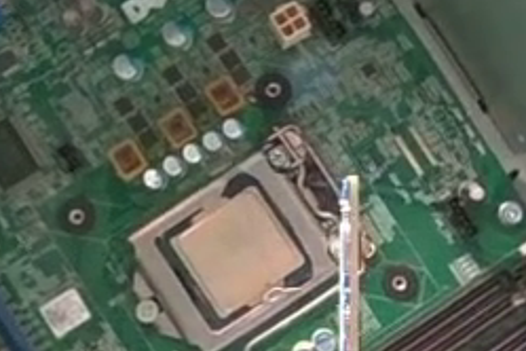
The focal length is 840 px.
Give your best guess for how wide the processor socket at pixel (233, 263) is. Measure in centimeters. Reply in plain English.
A grasp on the processor socket at pixel (233, 263) requires a jaw opening of about 6.0 centimeters.
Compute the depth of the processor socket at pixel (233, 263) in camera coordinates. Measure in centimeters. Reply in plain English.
From where the picture was taken, the processor socket at pixel (233, 263) is about 26.5 centimeters away.
